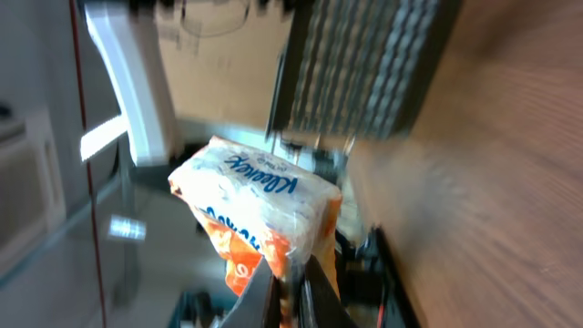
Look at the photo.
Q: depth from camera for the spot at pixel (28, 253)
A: 98.1 inches from the camera.
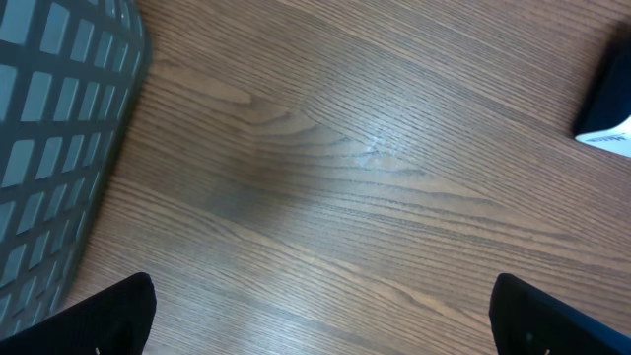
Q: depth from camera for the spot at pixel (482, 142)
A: 12.7 inches from the camera.
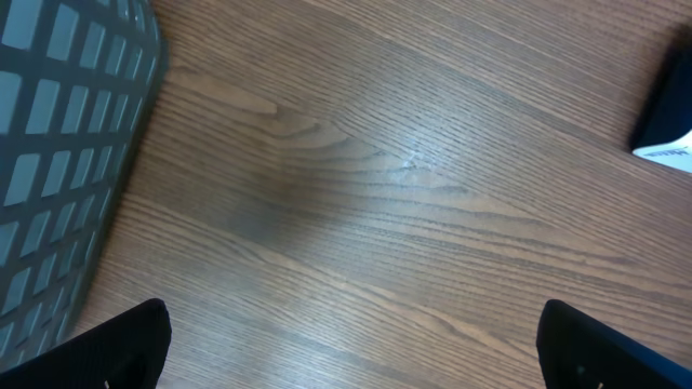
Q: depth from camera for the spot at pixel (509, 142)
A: 12.6 inches from the camera.
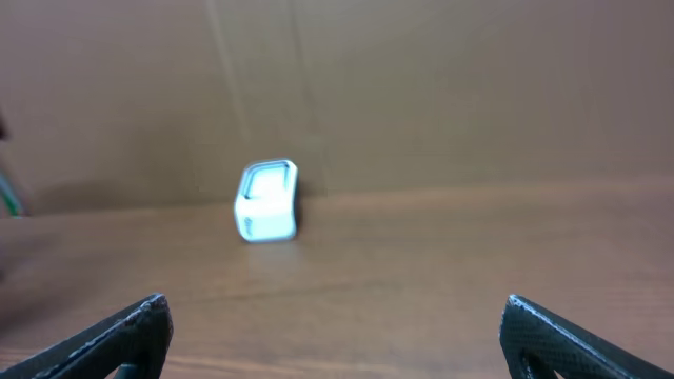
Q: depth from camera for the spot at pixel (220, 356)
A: 13.4 inches from the camera.
